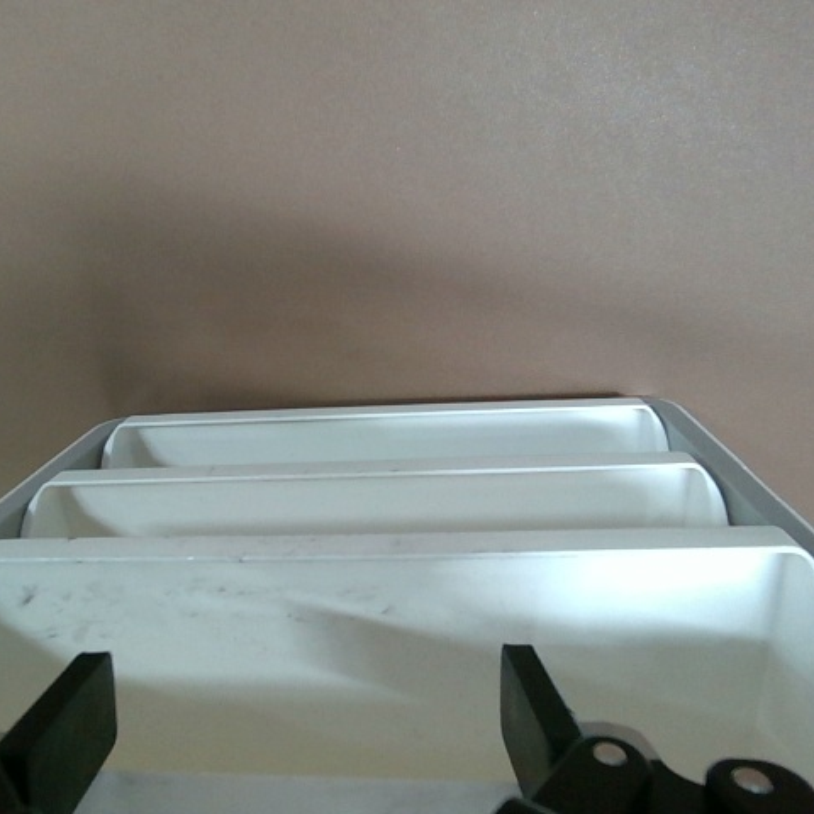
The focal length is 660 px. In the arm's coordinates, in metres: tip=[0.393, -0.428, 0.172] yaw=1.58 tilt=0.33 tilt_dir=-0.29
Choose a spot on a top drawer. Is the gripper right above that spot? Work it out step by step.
Top drawer: at (348, 626)
Where the gripper would land: (325, 598)
Error right in the image ≈ 0.007 m
Error up in the image ≈ -0.008 m
Image right, in the arm's axes = (cos(yaw), sin(yaw)) = (cos(1.58), sin(1.58)) = (-0.009, 1.000)
Image up, in the arm's axes = (-sin(yaw), cos(yaw)) = (-1.000, -0.009)
Move = error right · image right + error up · image up = 0.007 · (-0.009, 1.000) + (-0.008) · (-1.000, -0.009) = (0.008, 0.007) m
New position = tip + move = (0.393, -0.428) + (0.008, 0.007) = (0.401, -0.421) m
Length of the move = √(0.008² + 0.007²) = 0.011 m
Lined up (within 0.02 m)? 0.011 < 0.02, so yes
